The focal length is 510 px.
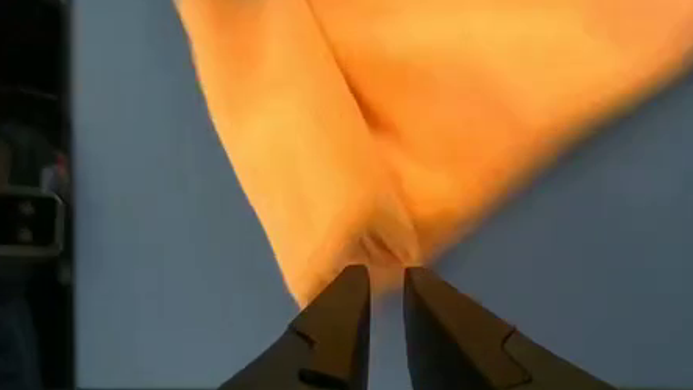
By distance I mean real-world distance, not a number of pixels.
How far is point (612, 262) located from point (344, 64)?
0.356ft

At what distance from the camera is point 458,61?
157mm

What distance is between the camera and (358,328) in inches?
2.91

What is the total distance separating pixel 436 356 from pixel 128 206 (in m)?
0.272

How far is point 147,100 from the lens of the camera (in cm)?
31.2

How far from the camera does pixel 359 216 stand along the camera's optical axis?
158 mm

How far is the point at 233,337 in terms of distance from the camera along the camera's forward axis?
0.217 meters

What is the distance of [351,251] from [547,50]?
82mm

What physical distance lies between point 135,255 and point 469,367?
0.267 m

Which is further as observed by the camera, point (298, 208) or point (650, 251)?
point (298, 208)

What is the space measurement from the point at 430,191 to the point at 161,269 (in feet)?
0.566

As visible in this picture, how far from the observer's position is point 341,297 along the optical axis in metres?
0.086

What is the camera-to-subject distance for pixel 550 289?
0.137 meters

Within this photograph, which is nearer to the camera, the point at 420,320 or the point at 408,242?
the point at 420,320

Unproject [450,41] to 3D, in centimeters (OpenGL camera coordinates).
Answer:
(3.2, 4.8, -16.0)

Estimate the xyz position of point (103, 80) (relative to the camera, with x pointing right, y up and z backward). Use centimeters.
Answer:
(-17.8, 8.4, -36.5)

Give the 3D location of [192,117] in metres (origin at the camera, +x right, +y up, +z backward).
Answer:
(-0.083, 0.042, -0.271)

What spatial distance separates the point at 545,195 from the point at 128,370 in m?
0.243

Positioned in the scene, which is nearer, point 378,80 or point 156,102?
point 378,80

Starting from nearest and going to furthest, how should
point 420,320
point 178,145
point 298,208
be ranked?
point 420,320
point 298,208
point 178,145

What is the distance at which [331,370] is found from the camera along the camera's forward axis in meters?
0.061

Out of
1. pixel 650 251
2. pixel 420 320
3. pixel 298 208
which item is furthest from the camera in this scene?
pixel 298 208

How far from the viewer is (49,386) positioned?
353mm
